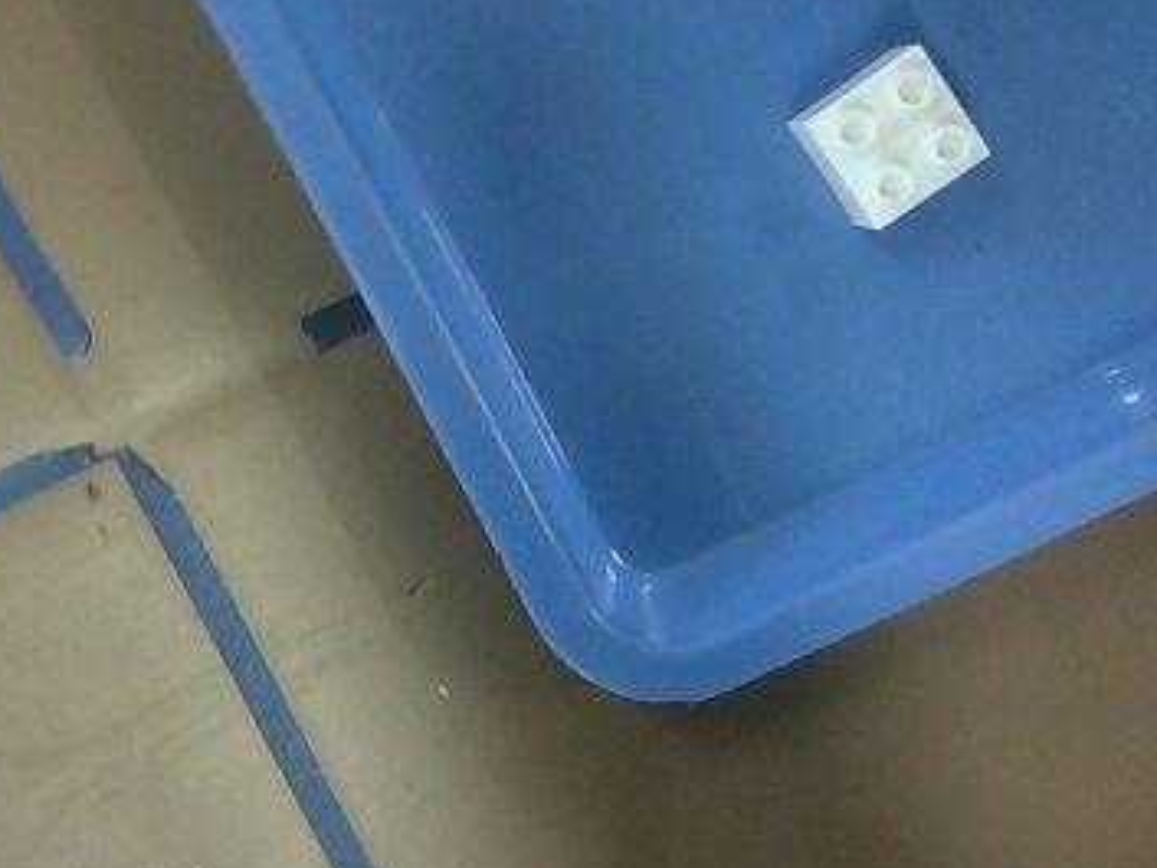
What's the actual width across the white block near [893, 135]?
My estimate is 35 mm.
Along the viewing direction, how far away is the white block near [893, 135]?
Its depth is about 363 mm.
